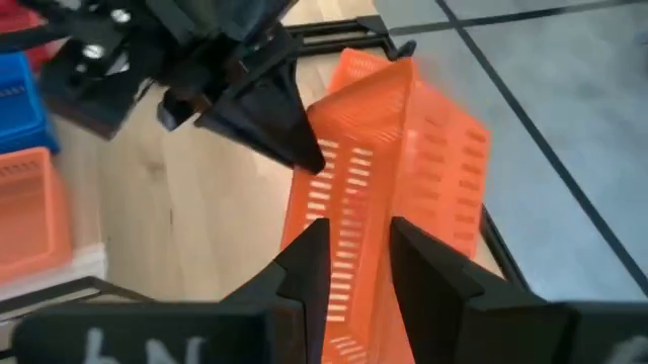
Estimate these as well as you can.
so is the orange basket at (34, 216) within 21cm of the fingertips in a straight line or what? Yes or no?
no
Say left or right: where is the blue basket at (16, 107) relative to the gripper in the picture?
left
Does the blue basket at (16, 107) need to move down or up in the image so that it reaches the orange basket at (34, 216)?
down
